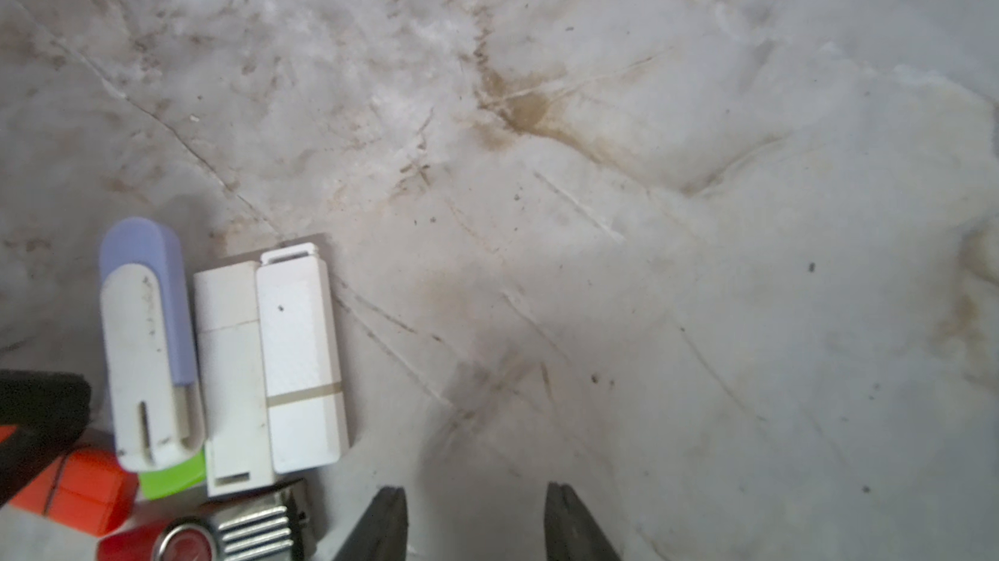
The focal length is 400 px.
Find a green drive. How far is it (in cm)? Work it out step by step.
Position in the image: (173, 478)
Edges: (141, 491), (205, 463)
Size in the image = sqrt((205 - 141)**2 + (491 - 463)**2) = 70 px
Real size ~ 1.8 cm
Depth = focal length * real size / size in the image = 400 * 1.8 / 70 = 10.3 cm
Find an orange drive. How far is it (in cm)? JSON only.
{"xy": [74, 487], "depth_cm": 10.4}
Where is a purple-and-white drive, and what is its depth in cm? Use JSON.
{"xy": [149, 344], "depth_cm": 10.0}
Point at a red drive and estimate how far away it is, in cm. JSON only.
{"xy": [197, 556], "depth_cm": 9.9}
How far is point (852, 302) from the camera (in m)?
0.106
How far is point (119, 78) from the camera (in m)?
0.133
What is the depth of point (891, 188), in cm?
11.0
